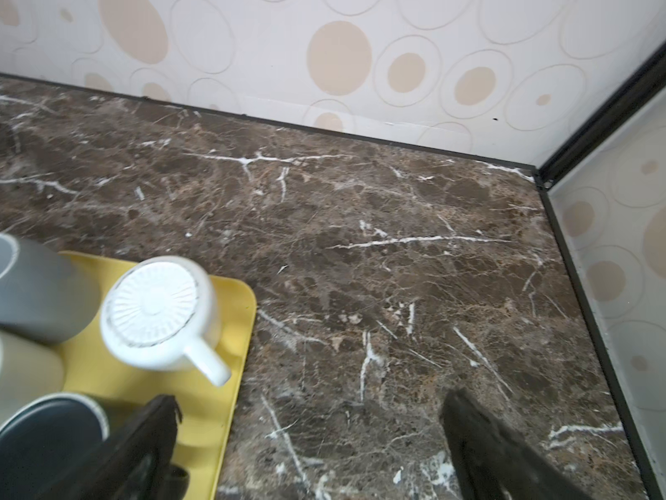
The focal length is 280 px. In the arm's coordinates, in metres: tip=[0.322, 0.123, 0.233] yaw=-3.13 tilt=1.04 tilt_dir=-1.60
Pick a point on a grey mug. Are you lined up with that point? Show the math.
Grey mug: at (11, 284)
Where the gripper would land if lowered straight down: (294, 428)
Error right in the picture ≈ -0.237 m
Error up in the picture ≈ 0.094 m
Picture right, in the arm's axes = (cos(yaw), sin(yaw)) = (cos(-3.13), sin(-3.13)) = (-1.000, -0.012)
Picture up, in the arm's axes = (-sin(yaw), cos(yaw)) = (0.012, -1.000)
Move = error right × picture right + error up × picture up = -0.237 × (-1.000, -0.012) + 0.094 × (0.012, -1.000) = (0.238, -0.091) m
New position = tip + move = (0.322, 0.123) + (0.238, -0.091) = (0.560, 0.032) m
Distance to move = √(0.238² + (-0.091)²) = 0.255 m
Lined up (within 0.02 m)? 0.255 ≥ 0.02, so no
